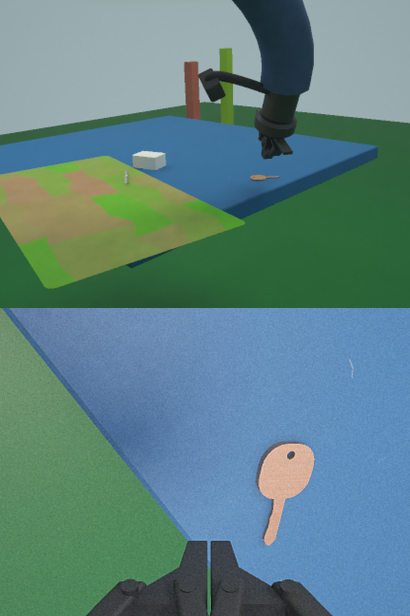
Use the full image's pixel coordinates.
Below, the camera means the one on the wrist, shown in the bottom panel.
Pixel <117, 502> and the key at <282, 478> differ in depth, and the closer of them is the key at <282, 478>.
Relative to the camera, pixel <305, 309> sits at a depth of 7.7 in.
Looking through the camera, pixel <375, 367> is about 8.7 in away.
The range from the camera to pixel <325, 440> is 9.0 in.
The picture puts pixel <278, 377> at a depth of 8.0 in.
